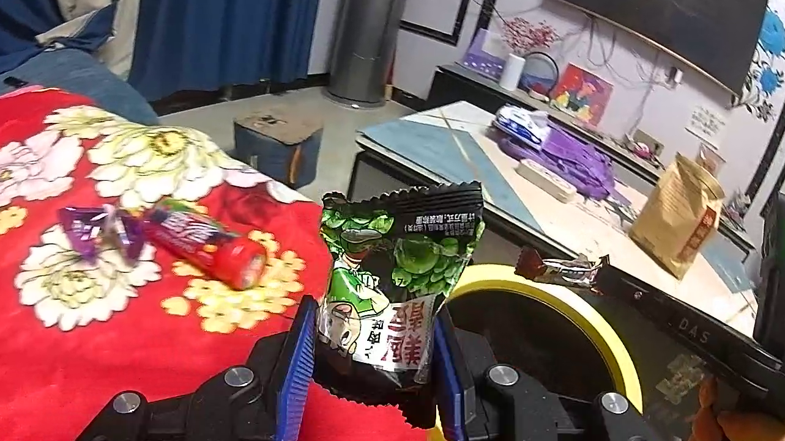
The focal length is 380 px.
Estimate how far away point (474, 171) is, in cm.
84.7
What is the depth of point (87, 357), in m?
0.156
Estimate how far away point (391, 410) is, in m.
0.194
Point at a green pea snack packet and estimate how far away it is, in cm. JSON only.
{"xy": [402, 248], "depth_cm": 10.2}
